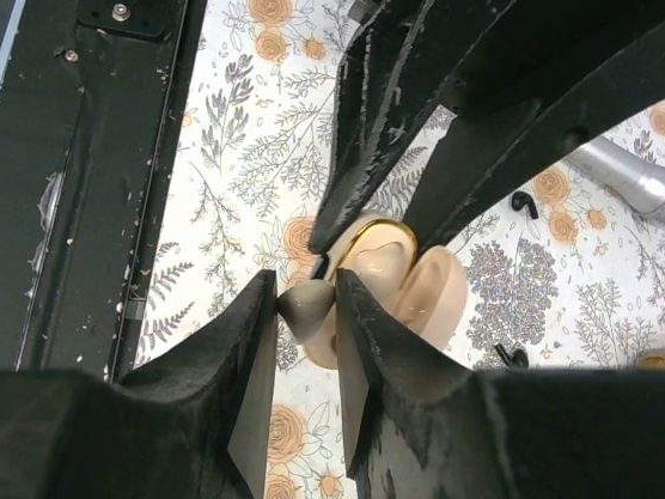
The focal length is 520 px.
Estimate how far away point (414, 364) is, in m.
0.080
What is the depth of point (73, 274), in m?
0.373
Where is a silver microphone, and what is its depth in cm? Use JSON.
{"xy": [653, 187], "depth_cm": 45.5}
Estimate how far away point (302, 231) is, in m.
0.418
